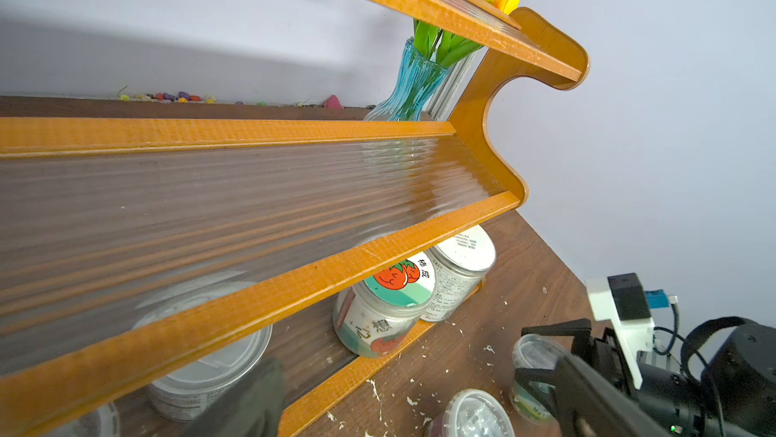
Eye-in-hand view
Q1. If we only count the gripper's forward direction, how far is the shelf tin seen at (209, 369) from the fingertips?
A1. 5.8 centimeters.

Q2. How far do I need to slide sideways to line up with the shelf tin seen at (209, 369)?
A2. Left 13.1 centimeters.

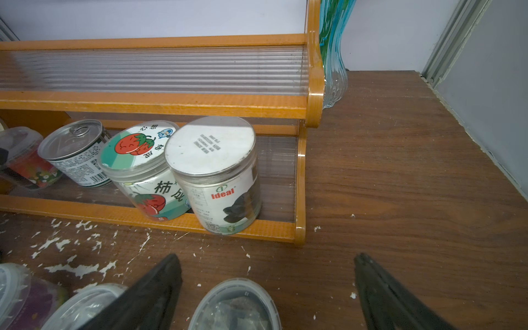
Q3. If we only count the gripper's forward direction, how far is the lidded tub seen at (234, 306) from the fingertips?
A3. 2.0 centimeters.

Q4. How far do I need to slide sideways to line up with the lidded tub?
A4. Left 2.4 centimeters.

